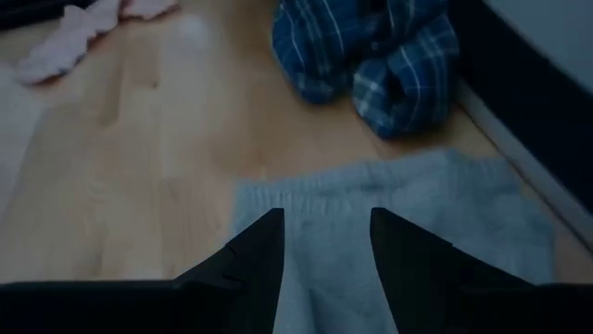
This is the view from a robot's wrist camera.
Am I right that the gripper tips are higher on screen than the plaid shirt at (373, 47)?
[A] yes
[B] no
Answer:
[B] no
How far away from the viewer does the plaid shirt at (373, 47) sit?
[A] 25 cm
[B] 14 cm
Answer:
[A] 25 cm
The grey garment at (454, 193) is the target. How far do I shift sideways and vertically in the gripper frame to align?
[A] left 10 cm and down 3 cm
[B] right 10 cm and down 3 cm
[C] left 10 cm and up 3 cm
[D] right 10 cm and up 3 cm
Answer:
[B] right 10 cm and down 3 cm
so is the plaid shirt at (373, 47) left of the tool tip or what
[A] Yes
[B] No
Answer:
[B] No
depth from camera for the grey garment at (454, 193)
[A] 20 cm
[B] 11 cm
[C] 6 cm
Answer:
[A] 20 cm
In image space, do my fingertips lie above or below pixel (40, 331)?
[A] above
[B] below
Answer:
[A] above
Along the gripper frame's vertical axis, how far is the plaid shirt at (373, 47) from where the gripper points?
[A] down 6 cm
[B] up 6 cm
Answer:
[B] up 6 cm
